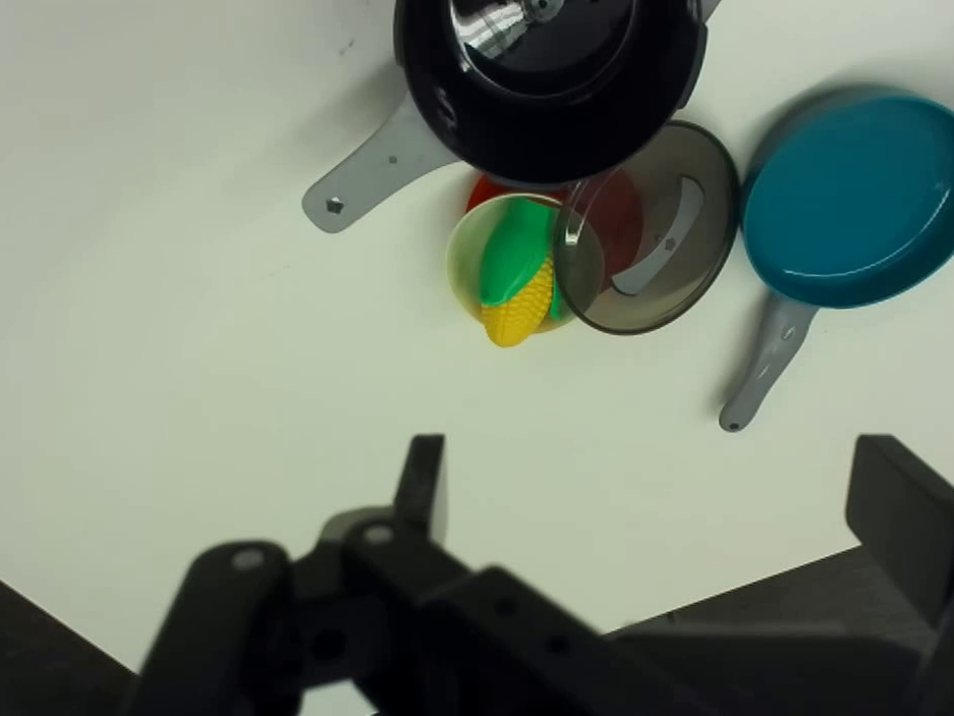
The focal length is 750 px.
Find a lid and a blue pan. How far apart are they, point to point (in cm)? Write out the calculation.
Lid: at (646, 227), depth ≈ 37.5 cm
Blue pan: at (867, 171), depth ≈ 38.5 cm
Gap in the image plane ≈ 12.0 cm
Depth gap = 38.5 - 37.5 = 1.0 cm
Total distance = √(gap in the image plane² + depth gap²) = √(12.0² + 1.0²) = 12.0 cm
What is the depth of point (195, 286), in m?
0.44
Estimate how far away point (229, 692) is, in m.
0.08
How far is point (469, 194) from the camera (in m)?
0.40
